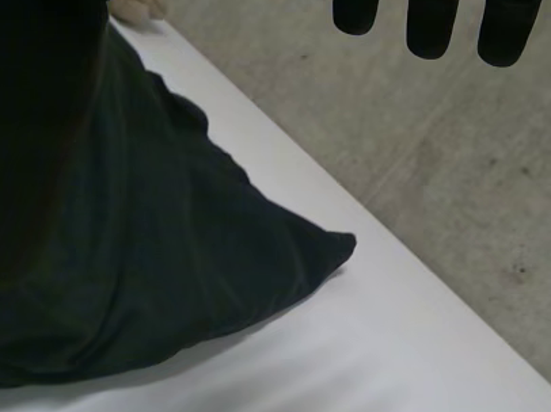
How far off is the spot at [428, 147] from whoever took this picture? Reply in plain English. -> The picture puts the spot at [428, 147] at a depth of 67.7 centimeters.
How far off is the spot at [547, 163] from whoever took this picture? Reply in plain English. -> The picture puts the spot at [547, 163] at a depth of 59.3 centimeters.
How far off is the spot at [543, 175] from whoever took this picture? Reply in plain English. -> The picture puts the spot at [543, 175] at a depth of 59.5 centimeters.
